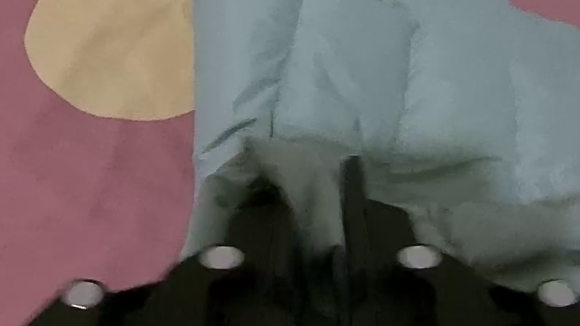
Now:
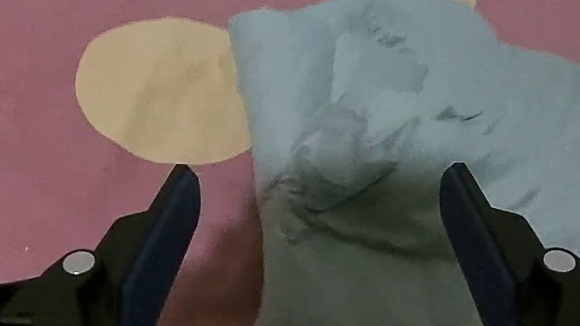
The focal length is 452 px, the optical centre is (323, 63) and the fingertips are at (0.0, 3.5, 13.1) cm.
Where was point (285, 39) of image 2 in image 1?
out of view
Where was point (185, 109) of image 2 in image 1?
[137, 55]
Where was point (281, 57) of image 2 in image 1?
out of view
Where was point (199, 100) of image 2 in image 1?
[154, 46]
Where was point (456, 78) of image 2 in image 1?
[454, 39]
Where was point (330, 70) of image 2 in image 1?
[296, 14]
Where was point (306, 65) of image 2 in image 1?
[267, 7]
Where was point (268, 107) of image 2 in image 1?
[216, 52]
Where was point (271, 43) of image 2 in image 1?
out of view
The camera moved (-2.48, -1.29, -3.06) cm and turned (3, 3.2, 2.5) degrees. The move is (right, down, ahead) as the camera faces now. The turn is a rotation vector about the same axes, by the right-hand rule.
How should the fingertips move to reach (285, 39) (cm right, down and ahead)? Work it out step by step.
In image 1: out of view, so can't triangulate
Estimated depth ≈ 21.5 cm
Right of the camera = (x - centre x) * depth / focal length = (285 - 323) * 21.5 / 452 = -1.8 cm
Down from the camera = (y - centre y) * depth / focal length = (39 - 63) * 21.5 / 452 = -1.1 cm
From the fingertips = (right, down, depth) - fingertips = (-1.8, -1.1, 21.5) - (0.0, 3.5, 13.1) = (-1.8, -4.6, 8.4) cm
Between the fingers? no
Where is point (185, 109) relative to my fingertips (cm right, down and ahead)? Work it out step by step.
In image 1: (137, 55)
Lens distortion: too large to triangulate
Estimated depth ≈ 21.1 cm
Right of the camera ≈ -6.7 cm
Down from the camera ≈ 2.2 cm
From the fingertips = (right, down, depth) - fingertips = (-6.7, 2.2, 21.1) - (0.0, 3.5, 13.1) = (-6.7, -1.3, 8.0) cm
Between the fingers? no
